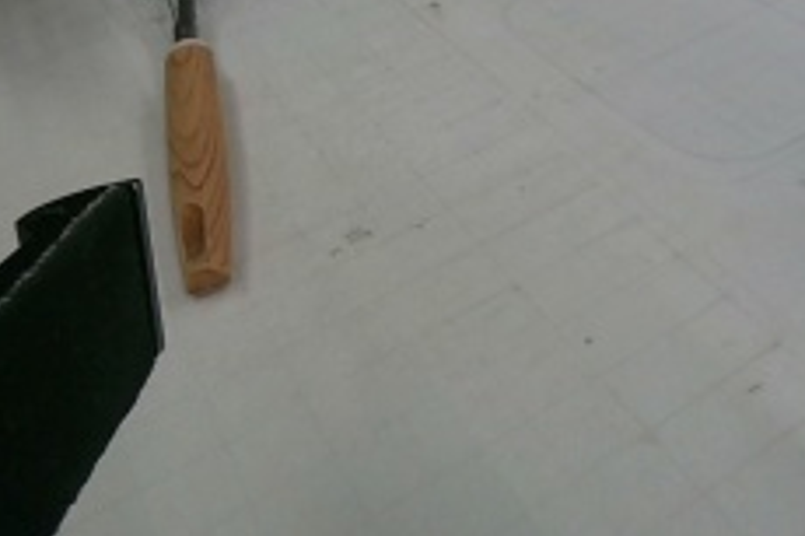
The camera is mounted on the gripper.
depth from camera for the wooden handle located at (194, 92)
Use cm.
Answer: ~28.8 cm
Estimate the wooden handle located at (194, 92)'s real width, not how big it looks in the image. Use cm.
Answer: ~1.9 cm
